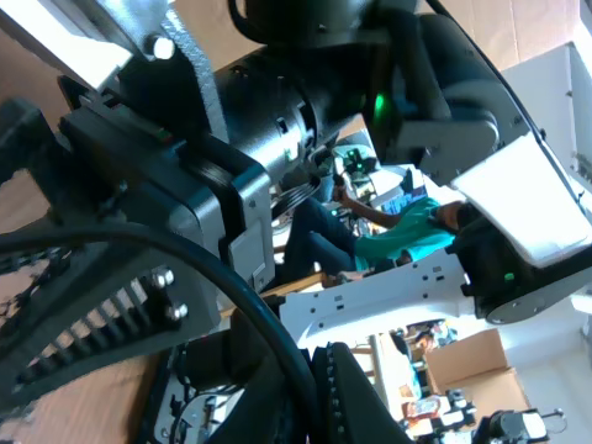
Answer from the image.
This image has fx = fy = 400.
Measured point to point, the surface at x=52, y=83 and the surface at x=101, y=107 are 428 mm apart.
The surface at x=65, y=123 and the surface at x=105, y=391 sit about 345 mm from each other.
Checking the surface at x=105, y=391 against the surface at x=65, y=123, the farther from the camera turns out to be the surface at x=105, y=391.
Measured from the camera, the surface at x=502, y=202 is 246 mm away.
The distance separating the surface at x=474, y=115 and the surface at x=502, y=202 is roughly 84 mm.
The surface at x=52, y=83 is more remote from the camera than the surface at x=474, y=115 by 304 mm.
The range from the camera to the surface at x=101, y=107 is 148 mm.
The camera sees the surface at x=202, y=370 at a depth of 447 mm.
